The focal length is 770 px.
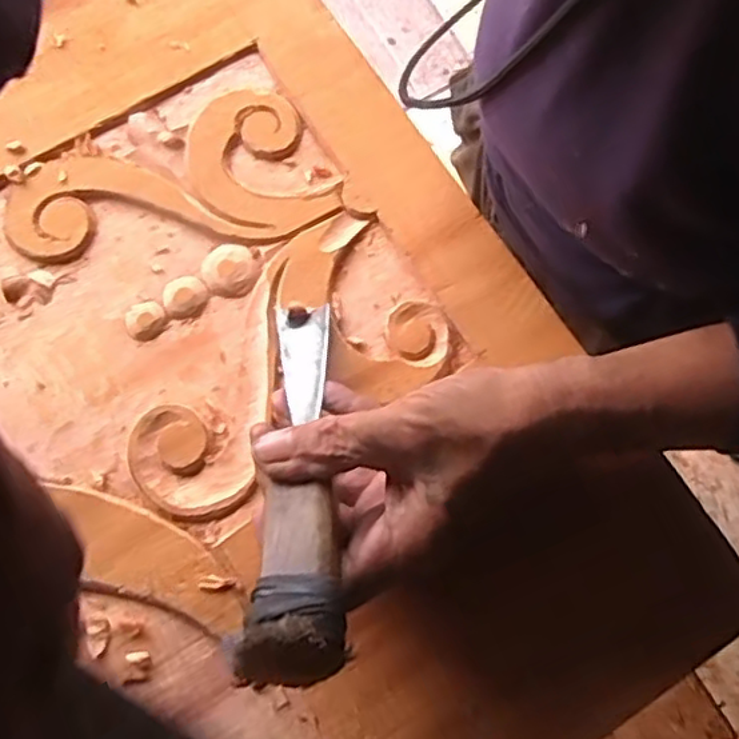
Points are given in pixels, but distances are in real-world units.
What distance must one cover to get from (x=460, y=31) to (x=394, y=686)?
53.66 inches

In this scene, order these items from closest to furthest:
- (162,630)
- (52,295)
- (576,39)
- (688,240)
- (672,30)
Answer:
(672,30) < (576,39) < (688,240) < (162,630) < (52,295)

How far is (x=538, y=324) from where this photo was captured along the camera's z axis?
0.40 meters

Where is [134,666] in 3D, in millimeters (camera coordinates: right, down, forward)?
(-110, 139, 358)

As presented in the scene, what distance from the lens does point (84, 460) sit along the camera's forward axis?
385 millimetres

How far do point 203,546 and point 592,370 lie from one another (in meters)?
0.20

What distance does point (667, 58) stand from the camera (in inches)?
10.47

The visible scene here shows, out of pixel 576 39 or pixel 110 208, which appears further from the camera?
pixel 110 208

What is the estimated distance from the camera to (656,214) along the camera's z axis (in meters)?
0.32

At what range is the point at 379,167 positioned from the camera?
425 mm

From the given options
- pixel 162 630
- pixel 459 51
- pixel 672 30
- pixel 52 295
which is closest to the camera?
pixel 672 30

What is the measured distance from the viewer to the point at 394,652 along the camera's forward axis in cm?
36.6

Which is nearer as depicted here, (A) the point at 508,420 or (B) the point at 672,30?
(B) the point at 672,30

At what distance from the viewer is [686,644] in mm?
358

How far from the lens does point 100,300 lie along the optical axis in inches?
16.00

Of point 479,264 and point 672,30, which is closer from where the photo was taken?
point 672,30

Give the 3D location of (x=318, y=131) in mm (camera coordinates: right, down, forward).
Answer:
(-29, -135, 432)

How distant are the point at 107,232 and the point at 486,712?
1.019 feet

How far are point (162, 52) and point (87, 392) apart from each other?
20.2 cm

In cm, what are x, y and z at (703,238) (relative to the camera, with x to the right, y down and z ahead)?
(14.0, -5.5, 32.1)

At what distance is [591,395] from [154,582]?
221mm

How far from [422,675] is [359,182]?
258 millimetres

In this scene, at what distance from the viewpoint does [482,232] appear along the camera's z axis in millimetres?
414
